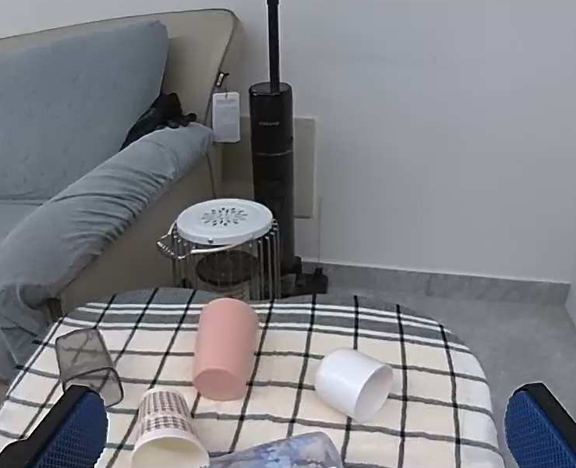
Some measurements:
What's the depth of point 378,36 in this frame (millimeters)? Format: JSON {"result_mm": 1312}
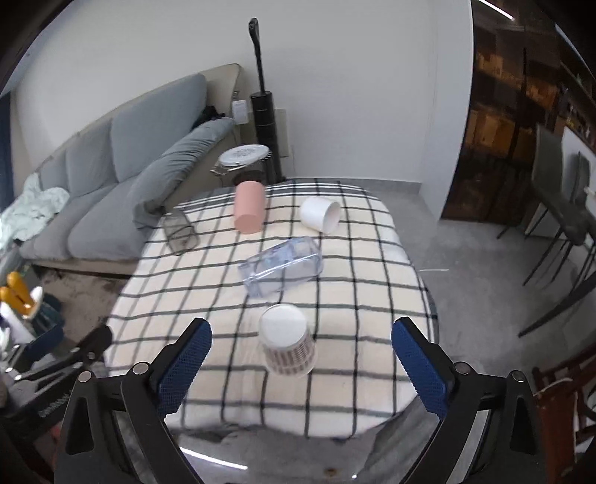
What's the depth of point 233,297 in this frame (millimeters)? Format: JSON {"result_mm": 374}
